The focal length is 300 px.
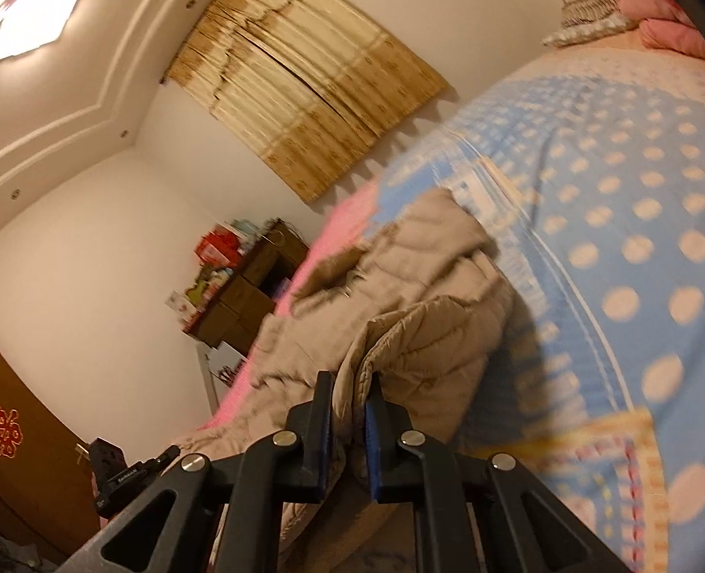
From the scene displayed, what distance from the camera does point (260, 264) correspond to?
6.809ft

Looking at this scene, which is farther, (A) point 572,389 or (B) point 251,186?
(B) point 251,186

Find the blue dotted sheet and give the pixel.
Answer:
(632, 221)

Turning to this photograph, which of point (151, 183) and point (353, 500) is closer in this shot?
point (353, 500)

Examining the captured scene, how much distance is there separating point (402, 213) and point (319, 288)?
0.265 meters

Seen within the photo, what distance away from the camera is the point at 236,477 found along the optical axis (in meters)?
0.061

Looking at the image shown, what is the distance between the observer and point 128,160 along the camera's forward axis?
6.869ft

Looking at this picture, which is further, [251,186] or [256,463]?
[251,186]

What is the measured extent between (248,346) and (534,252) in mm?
1877

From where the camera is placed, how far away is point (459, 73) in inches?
60.90

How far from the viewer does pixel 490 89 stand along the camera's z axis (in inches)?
38.24

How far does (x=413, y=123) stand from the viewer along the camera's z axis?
6.062 feet

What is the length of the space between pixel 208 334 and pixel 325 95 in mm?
1857

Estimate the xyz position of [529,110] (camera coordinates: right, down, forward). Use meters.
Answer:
(0.410, -0.412, 0.512)

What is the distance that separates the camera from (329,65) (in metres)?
1.629

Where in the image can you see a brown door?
(7, 439)

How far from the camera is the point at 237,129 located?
2004 millimetres

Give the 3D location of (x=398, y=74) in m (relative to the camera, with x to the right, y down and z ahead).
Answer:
(0.309, -1.412, 1.604)

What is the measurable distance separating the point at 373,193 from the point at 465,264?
2.841 ft
